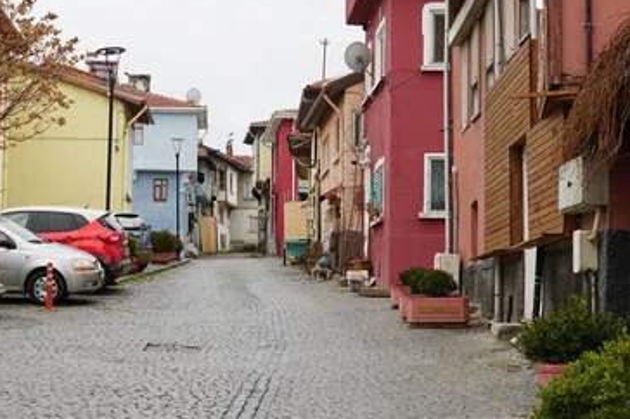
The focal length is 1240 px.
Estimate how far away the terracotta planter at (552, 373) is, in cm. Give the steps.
Edge pixels: (537, 367), (566, 367)
True span ≈ 24.6 cm
Span in pixels = 566 - 537 = 29 px
Distance = focal length · true span / span in pixels = 1240 · 24.6 / 29 = 1051.9 cm
